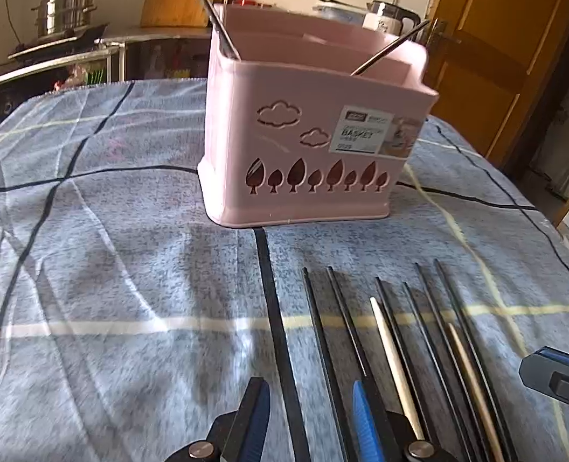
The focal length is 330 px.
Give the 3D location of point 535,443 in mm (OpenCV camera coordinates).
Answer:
(146, 115, 120)

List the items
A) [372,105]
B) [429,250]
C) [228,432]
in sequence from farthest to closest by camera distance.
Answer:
[429,250], [372,105], [228,432]

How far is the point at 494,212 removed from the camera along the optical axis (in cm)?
31.8

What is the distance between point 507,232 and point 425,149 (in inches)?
6.84

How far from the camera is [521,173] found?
2.723 metres

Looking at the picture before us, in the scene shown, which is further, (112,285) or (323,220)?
(323,220)

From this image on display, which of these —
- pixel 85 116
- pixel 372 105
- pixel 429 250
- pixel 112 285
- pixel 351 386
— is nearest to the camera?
pixel 351 386

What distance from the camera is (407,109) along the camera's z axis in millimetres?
204

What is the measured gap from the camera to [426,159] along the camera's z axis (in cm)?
38.3

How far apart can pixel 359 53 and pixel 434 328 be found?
0.644 feet

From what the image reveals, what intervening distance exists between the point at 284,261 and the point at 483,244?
186 mm

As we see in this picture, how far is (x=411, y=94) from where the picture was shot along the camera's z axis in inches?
7.70

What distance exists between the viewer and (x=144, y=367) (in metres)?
0.134

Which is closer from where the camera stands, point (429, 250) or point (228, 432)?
point (228, 432)

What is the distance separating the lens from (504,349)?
17.1 cm

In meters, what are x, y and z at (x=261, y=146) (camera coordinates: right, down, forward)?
(-0.014, -0.052, 0.197)

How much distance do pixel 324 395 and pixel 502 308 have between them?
0.516ft

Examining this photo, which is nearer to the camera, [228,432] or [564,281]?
[228,432]

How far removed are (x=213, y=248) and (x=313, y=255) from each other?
0.063 metres

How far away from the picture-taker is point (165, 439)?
4.34 inches

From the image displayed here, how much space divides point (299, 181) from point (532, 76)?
1.839 meters

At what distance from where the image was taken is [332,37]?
24.1cm

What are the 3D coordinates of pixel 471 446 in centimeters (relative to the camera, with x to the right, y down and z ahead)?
(9.4, 10.4, 12.0)
